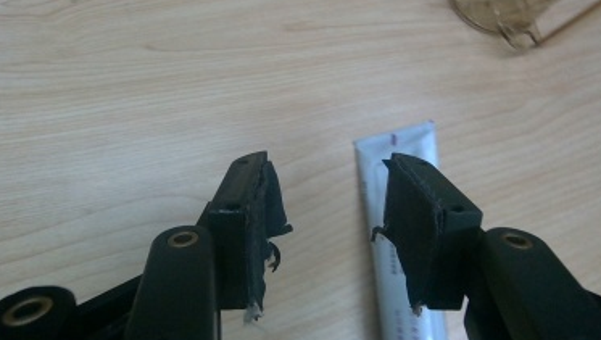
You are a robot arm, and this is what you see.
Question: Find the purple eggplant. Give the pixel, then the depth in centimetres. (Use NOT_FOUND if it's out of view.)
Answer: NOT_FOUND

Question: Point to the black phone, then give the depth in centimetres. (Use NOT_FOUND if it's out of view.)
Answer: NOT_FOUND

